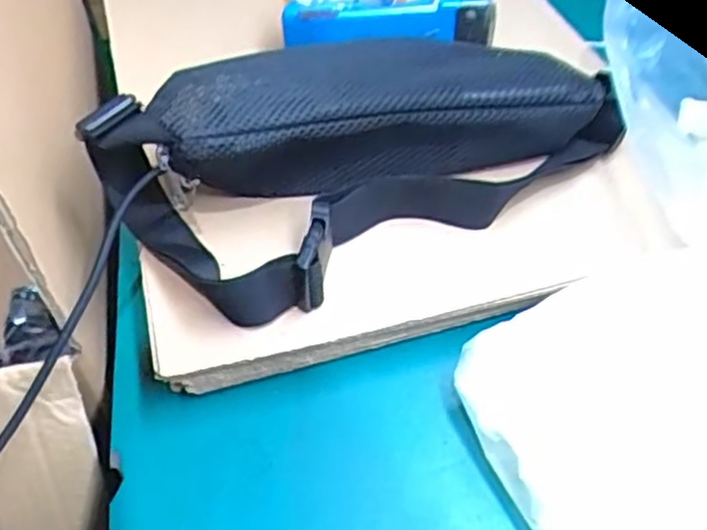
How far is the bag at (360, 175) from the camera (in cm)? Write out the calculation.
Endpoints: (160, 258), (607, 76)
True size ≈ 30.6 cm
Size in pixels = sqrt((607 - 160)^2 + (258 - 76)^2) = 483 px
Focal length ≈ 740 px
Distance = focal length * true size / size in pixels = 740 * 30.6 / 483 = 46.9 cm
